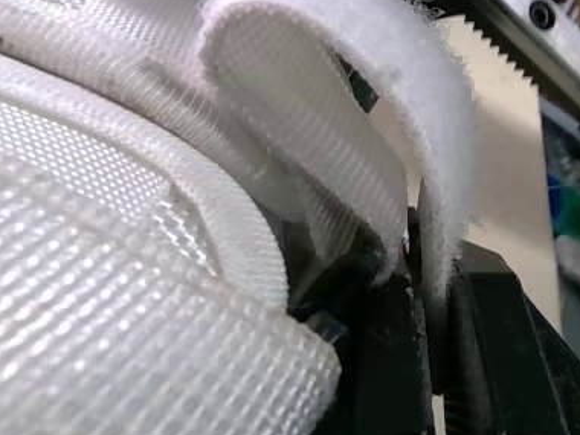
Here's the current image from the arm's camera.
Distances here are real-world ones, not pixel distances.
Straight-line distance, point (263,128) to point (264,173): 0.7 cm.
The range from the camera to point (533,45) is 9.4 cm.
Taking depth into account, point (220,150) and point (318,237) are 1.7 cm apart.
